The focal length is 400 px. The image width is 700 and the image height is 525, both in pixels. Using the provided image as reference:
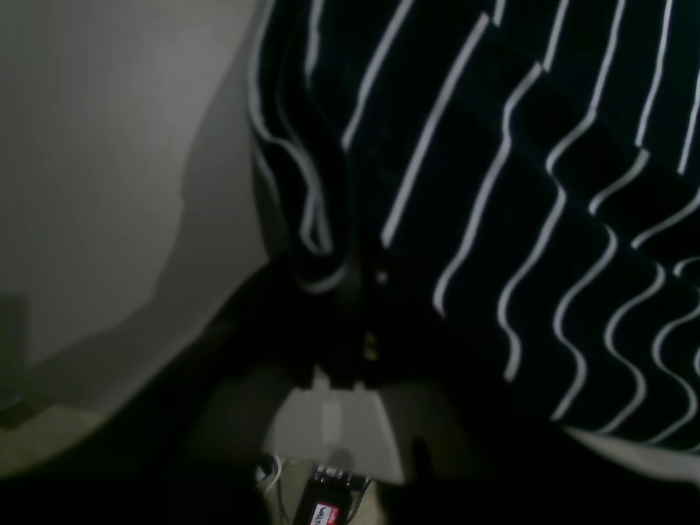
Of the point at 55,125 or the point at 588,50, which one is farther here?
the point at 588,50

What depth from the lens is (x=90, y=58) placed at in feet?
0.37

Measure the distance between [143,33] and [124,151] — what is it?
0.04 metres

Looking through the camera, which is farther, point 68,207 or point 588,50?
point 588,50

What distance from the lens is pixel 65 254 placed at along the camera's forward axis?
115mm

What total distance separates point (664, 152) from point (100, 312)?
0.26m

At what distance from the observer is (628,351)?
0.630ft

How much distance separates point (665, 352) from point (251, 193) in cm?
22.5

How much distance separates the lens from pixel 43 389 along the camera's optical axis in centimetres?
11.6

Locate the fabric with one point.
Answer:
(553,219)

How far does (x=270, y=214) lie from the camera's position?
13.2 centimetres

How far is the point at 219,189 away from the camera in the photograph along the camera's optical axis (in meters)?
0.13

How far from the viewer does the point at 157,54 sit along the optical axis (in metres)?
0.12

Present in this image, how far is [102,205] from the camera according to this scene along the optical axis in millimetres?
117

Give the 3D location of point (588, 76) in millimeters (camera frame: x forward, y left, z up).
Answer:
(170, -99, 78)

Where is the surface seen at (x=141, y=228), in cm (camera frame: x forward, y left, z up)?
(12.2, 6.6, 1.1)

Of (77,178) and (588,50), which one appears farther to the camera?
(588,50)

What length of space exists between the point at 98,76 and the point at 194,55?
0.093ft
